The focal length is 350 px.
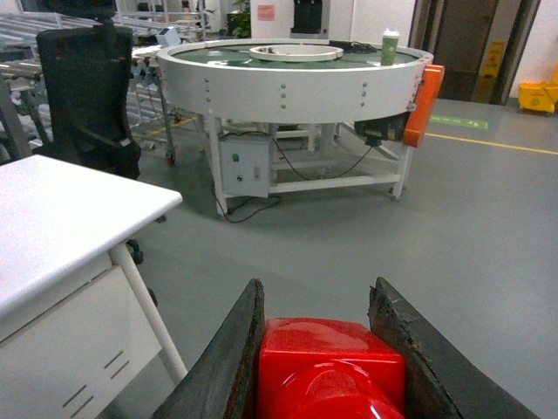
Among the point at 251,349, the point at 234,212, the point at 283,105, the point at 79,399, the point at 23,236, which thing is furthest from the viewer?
the point at 234,212

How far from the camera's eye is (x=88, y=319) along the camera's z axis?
71.7cm

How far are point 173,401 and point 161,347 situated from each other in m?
0.931

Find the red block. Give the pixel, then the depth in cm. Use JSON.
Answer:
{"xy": [330, 367], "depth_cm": 7.2}

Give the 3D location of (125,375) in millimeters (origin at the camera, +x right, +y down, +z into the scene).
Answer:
(-361, 362, 804)

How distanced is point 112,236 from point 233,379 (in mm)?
606

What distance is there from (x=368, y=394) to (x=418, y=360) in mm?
12

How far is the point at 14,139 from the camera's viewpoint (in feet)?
3.774

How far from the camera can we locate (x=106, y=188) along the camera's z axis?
0.735 m

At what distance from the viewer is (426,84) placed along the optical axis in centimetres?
187.0

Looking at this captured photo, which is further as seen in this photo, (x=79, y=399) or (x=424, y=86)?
(x=424, y=86)

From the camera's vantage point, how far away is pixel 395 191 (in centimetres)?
229.2

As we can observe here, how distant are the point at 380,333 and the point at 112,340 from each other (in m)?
0.827

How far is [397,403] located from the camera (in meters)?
0.077

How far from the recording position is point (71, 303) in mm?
683

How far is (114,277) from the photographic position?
0.764m

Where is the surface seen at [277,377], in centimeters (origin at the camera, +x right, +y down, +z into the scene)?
(-0.1, 3.4, 7.4)

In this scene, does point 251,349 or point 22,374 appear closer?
point 251,349
